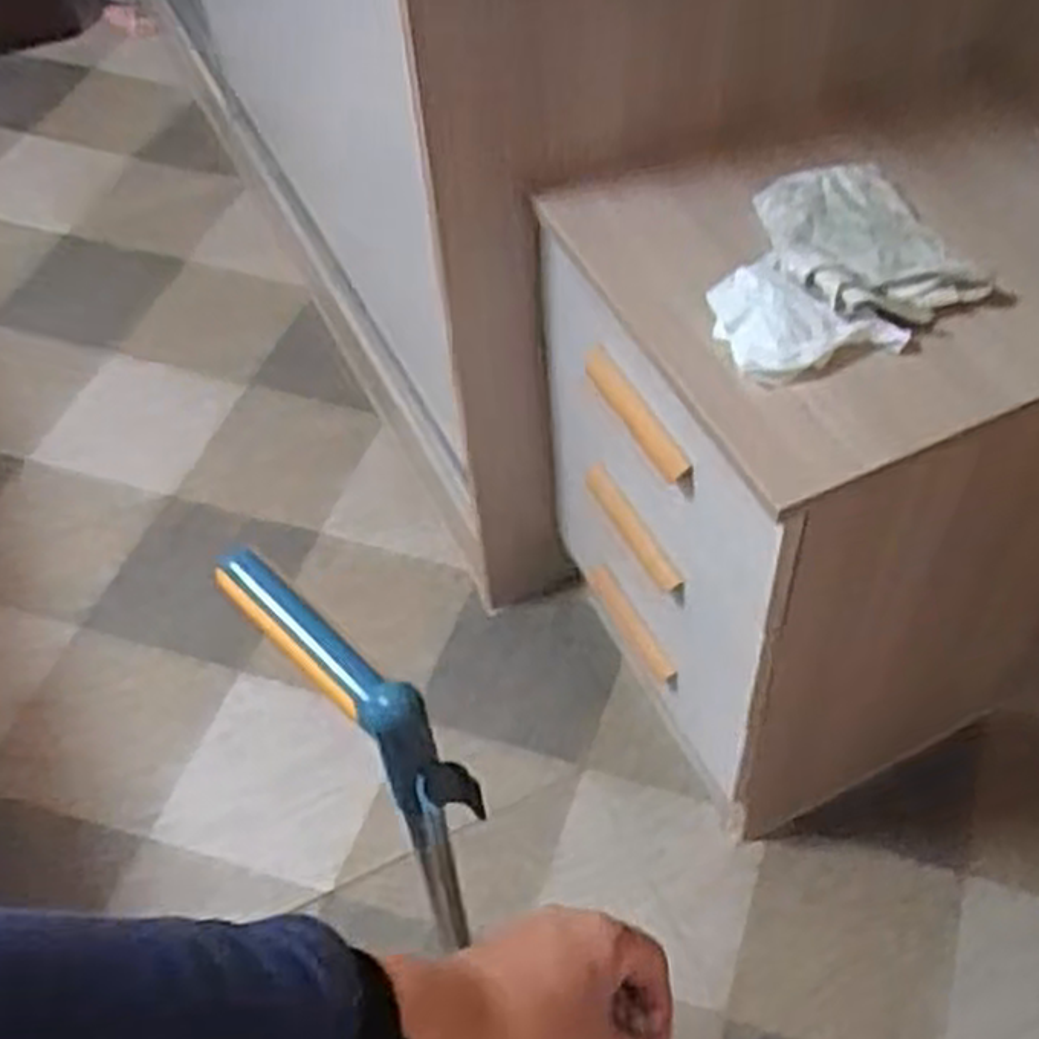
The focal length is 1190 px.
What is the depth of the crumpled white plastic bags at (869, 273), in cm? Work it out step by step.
Opposite edges: (714, 341), (920, 217)
Actual span ≈ 19.1 cm
Span in pixels = √((920 − 714)² + (341 − 217)²) = 240 px
Depth = focal length × actual span ÷ span in pixels = 1190 × 19.1 ÷ 240 = 94.7 cm
